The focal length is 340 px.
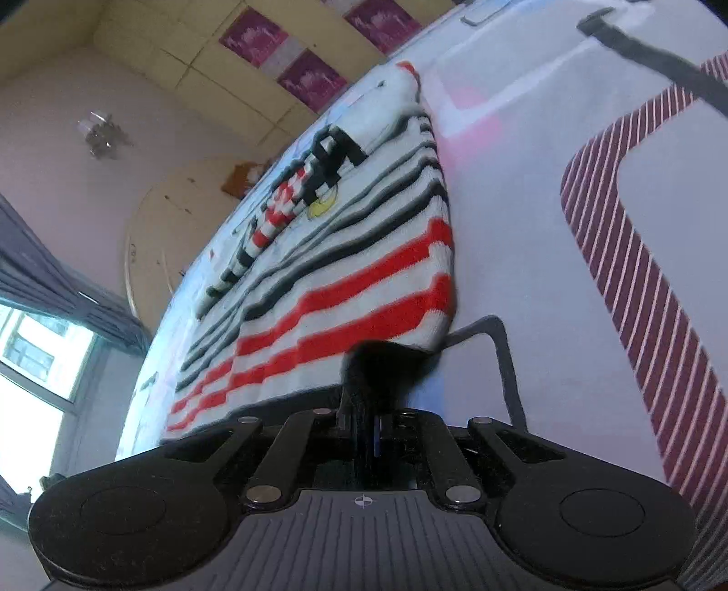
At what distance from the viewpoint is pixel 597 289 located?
113mm

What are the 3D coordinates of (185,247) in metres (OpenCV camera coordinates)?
(-0.983, -0.368, 1.655)

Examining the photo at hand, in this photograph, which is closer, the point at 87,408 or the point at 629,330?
the point at 629,330

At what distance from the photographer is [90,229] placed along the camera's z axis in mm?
1273

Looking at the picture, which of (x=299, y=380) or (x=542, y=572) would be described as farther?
(x=299, y=380)

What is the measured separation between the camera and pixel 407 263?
0.650ft

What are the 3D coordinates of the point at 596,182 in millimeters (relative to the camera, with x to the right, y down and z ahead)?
(113, -65, 129)

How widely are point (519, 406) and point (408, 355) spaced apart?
0.057m

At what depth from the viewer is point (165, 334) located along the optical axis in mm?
817

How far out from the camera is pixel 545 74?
0.190 metres

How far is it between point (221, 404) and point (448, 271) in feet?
0.837

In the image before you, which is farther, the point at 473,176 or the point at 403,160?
the point at 403,160

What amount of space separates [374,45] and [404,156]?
8.455 feet

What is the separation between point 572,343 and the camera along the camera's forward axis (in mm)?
114

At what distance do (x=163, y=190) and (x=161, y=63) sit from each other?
1.439 m

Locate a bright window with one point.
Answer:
[32,364]

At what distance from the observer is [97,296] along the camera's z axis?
118.1cm

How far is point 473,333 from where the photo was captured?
0.150 meters
